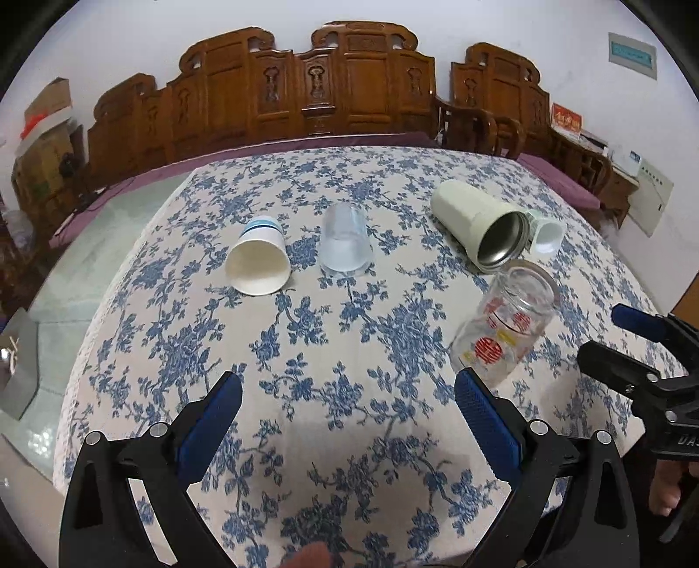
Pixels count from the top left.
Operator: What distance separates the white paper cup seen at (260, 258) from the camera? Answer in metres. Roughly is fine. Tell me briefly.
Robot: 0.26 m from the camera.
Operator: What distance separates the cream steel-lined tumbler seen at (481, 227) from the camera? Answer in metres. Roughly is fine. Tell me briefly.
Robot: 0.26 m from the camera.
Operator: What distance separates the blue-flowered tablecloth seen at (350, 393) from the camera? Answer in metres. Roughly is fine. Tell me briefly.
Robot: 0.21 m from the camera.
